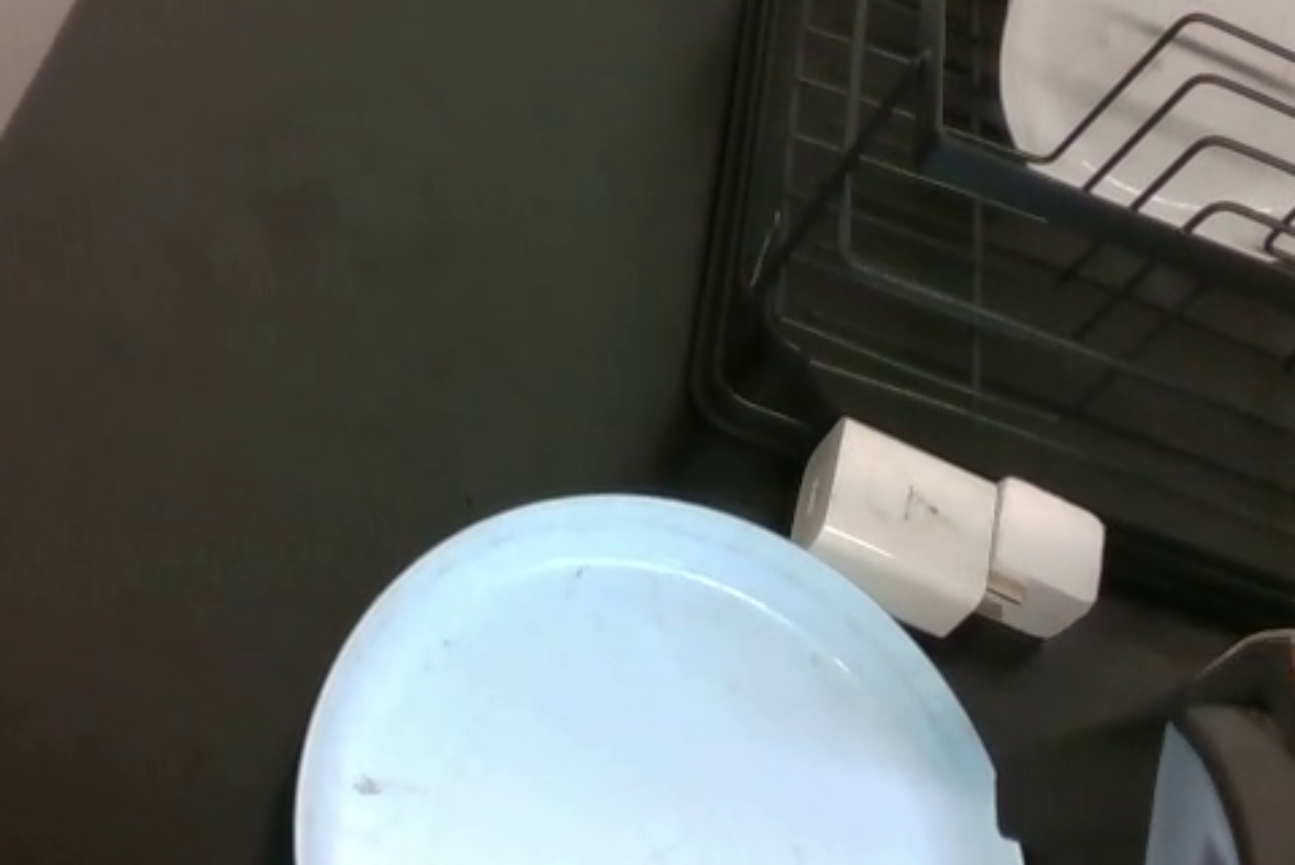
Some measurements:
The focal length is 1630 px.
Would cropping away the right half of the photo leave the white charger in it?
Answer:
no
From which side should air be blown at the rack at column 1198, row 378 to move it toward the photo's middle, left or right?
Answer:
right
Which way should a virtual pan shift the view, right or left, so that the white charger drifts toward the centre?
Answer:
right
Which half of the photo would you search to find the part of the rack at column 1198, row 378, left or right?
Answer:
right
